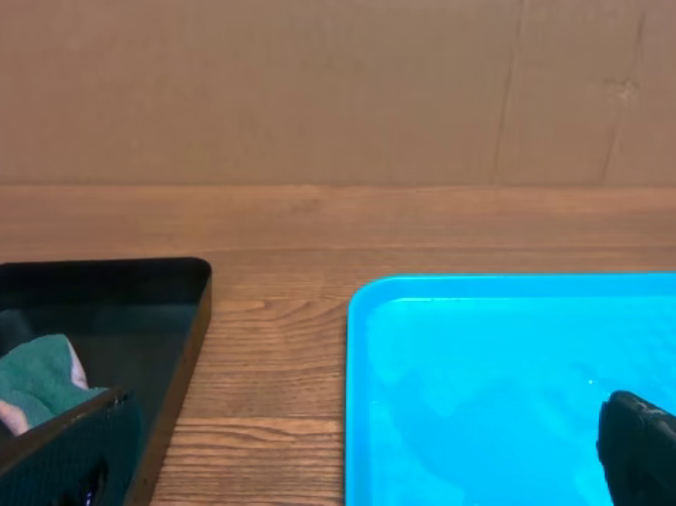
Question: Find: distance between gripper tips and the blue plate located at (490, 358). Measure in cm.
Answer: Around 26.8 cm, I'd say.

Question: Find the distance between the sponge and the camera. Measure in cm.
Answer: 27.7 cm from the camera.

Question: Compute the lateral displacement of the sponge from the center of the fingertips. Measure in cm.
Answer: My estimate is 20.1 cm left.

